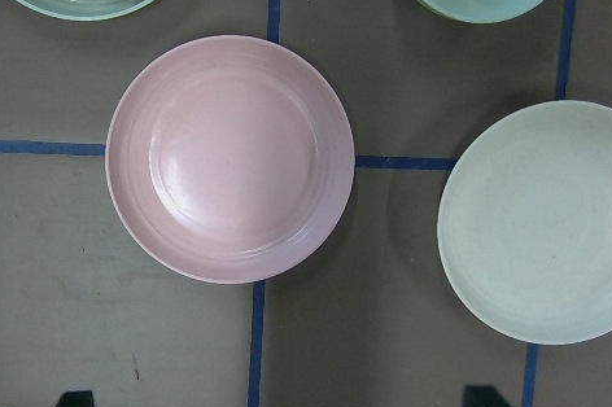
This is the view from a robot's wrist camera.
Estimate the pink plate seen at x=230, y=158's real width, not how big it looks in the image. 20.2 cm
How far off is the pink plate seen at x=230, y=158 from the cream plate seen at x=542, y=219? 26.8 cm
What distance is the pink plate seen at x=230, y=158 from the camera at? 50.3 cm
